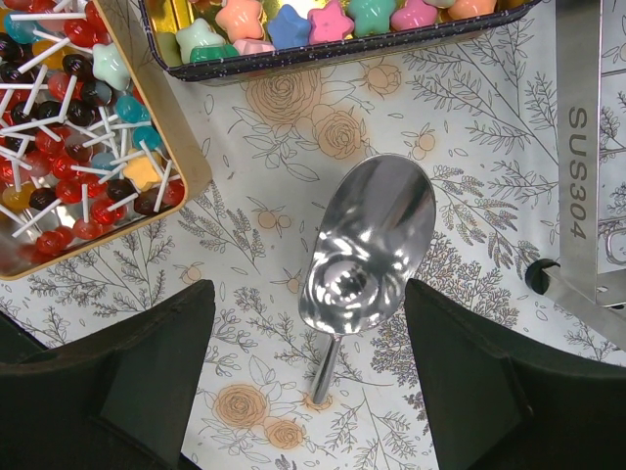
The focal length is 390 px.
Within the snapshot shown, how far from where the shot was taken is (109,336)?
0.089 meters

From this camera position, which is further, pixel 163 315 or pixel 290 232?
pixel 290 232

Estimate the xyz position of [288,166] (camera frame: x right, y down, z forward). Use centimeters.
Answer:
(-1.5, -4.3, 23.0)

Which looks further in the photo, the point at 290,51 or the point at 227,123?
the point at 227,123

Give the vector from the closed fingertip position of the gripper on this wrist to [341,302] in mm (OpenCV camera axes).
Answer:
(17, 15, 60)

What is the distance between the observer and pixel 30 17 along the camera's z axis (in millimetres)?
180

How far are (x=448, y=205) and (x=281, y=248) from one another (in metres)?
0.108

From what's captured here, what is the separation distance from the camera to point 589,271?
0.192m

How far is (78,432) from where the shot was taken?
2.54 inches

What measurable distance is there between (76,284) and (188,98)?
0.463 feet

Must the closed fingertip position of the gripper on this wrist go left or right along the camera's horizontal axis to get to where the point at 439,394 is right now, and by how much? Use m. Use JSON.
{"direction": "right", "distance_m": 0.038}

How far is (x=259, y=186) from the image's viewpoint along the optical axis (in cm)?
23.3

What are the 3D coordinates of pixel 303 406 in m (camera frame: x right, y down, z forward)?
(-0.007, 0.123, 0.281)

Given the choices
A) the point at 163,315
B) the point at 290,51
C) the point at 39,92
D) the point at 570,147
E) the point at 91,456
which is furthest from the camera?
the point at 39,92

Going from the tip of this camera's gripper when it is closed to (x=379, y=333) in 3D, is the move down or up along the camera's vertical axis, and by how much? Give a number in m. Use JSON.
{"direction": "down", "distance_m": 0.046}

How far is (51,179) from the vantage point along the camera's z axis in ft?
0.744

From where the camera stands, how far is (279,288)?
9.97 inches

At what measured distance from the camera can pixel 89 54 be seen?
0.203m

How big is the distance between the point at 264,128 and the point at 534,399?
0.196m

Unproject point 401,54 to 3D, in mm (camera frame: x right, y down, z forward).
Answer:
(49, -103, 213)

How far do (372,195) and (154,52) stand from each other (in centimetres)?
11.0

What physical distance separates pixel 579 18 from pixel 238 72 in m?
0.148

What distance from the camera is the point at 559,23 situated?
17.2 cm

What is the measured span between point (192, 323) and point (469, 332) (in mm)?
81

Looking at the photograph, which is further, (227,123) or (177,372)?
(227,123)

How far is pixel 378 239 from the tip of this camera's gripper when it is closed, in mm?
52

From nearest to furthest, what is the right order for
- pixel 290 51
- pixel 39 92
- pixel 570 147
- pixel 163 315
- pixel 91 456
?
pixel 91 456 < pixel 163 315 < pixel 290 51 < pixel 570 147 < pixel 39 92
